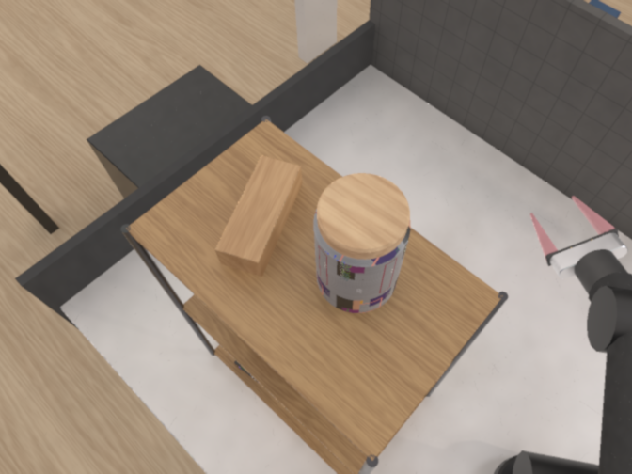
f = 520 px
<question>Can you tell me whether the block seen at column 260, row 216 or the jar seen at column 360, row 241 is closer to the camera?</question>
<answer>The jar</answer>
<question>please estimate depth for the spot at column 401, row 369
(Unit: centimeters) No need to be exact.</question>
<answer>46 centimeters</answer>
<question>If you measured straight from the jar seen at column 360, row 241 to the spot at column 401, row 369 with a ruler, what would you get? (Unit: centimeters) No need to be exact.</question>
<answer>15 centimeters</answer>
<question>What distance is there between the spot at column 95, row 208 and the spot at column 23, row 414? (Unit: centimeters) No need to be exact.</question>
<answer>82 centimeters</answer>
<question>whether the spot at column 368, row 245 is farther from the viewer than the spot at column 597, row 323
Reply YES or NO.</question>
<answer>NO</answer>
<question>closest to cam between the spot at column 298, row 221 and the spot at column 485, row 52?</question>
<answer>The spot at column 298, row 221</answer>
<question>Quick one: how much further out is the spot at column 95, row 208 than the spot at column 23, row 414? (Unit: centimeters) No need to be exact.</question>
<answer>39 centimeters</answer>
